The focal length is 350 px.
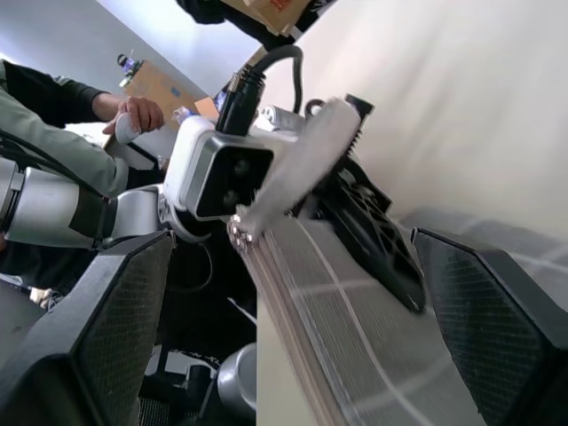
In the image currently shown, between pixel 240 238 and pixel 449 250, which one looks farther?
pixel 240 238

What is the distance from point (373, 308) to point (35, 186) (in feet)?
1.01

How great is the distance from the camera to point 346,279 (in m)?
0.14

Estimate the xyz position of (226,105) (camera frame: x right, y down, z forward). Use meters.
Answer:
(-0.027, -0.054, 0.176)

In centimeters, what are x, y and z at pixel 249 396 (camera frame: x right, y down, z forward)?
(-3.4, 20.8, 39.4)

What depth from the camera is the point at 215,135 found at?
0.17 m

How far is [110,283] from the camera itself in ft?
0.22

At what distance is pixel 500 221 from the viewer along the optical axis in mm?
166

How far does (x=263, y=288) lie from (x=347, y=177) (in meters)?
0.10

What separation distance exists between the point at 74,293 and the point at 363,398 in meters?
0.09

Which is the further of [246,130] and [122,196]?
[122,196]

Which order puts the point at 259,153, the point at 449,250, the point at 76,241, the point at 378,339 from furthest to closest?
the point at 76,241, the point at 259,153, the point at 378,339, the point at 449,250

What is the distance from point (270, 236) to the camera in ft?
0.46

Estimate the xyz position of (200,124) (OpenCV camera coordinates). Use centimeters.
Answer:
(-4.2, -4.7, 18.7)

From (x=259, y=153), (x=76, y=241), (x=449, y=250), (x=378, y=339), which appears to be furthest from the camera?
(x=76, y=241)

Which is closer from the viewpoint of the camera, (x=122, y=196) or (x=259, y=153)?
(x=259, y=153)

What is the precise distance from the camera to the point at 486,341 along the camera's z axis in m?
0.07

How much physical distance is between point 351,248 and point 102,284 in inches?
4.59

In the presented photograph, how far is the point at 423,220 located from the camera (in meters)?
0.20

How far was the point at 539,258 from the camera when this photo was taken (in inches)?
5.66

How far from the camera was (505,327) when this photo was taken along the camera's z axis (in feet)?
0.21

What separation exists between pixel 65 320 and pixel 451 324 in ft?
0.27

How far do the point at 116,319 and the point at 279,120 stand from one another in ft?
0.70
